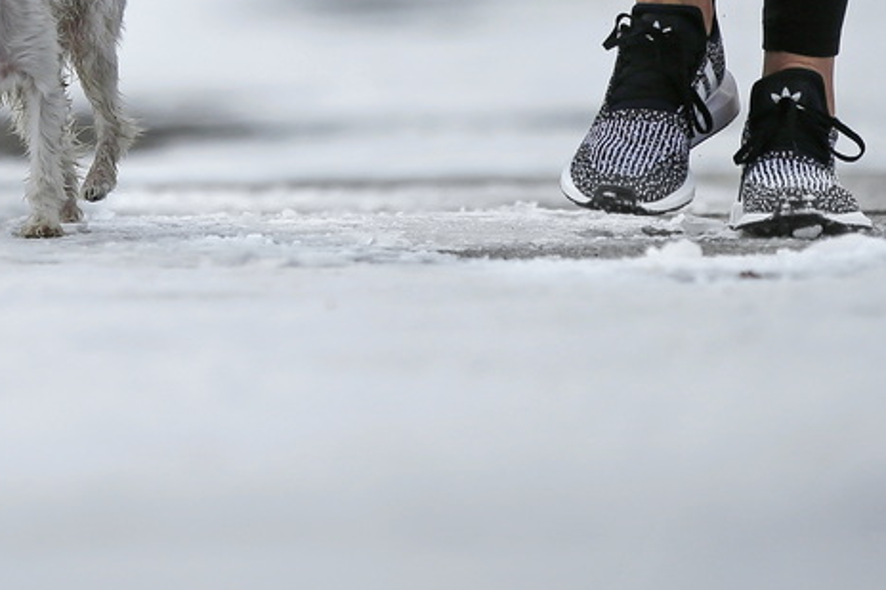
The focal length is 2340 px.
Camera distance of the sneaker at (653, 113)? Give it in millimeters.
Approximately 1829mm.

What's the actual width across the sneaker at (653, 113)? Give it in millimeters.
Maybe 87mm.

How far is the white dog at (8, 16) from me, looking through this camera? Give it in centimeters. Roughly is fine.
The white dog at (8, 16) sits about 204cm away.

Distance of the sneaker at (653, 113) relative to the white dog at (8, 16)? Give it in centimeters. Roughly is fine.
approx 58cm

